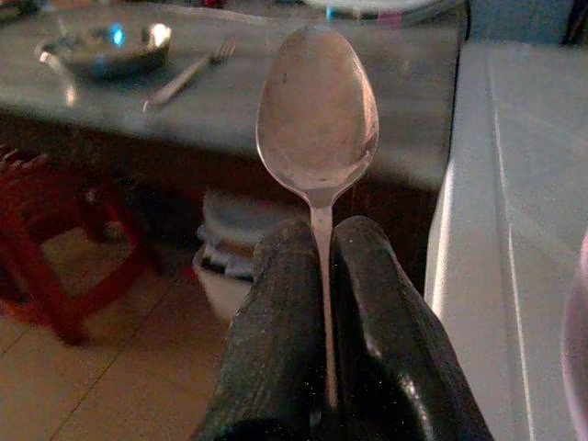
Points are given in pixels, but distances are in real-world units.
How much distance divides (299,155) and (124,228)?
97.8 cm

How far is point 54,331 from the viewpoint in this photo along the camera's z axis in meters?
0.932

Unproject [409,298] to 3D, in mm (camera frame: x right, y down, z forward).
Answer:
(21, 15, 66)

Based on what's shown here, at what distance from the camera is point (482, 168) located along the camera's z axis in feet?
0.849

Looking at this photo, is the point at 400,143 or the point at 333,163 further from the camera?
the point at 400,143

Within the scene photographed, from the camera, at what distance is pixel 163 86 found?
1.458ft

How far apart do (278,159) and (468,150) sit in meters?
0.198

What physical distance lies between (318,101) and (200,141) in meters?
0.236

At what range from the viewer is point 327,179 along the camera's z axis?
12.8 cm

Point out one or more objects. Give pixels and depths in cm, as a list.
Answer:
- spoon (317, 116): 13.3 cm
- fork (189, 72): 46.7 cm

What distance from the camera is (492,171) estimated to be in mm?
256

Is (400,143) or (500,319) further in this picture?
(400,143)

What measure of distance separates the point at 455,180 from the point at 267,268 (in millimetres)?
212

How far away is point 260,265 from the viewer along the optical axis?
79 millimetres

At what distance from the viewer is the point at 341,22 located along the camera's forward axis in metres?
0.590

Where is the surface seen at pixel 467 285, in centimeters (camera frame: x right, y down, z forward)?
(8.5, 3.4, 18.3)

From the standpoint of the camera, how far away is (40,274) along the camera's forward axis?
840 millimetres

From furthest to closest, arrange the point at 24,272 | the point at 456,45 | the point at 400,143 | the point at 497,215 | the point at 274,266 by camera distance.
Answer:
the point at 24,272
the point at 456,45
the point at 400,143
the point at 497,215
the point at 274,266
